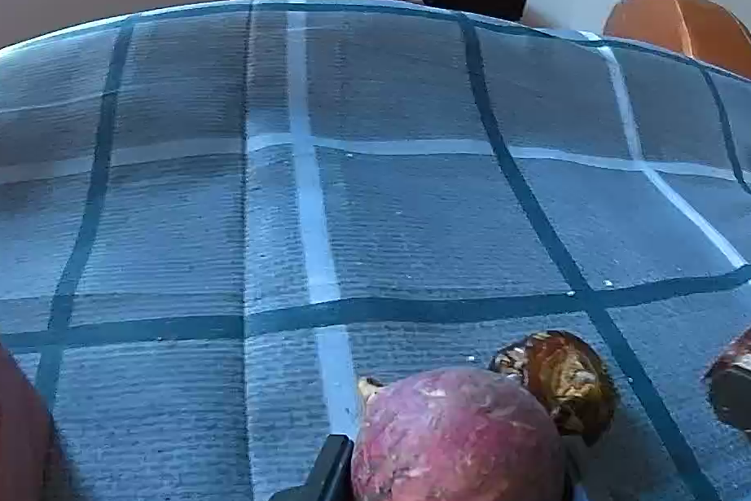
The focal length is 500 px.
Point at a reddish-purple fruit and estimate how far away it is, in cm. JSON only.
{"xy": [455, 471], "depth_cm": 8.6}
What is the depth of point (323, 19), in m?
0.243
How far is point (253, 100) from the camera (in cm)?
22.6
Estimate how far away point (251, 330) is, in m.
0.157
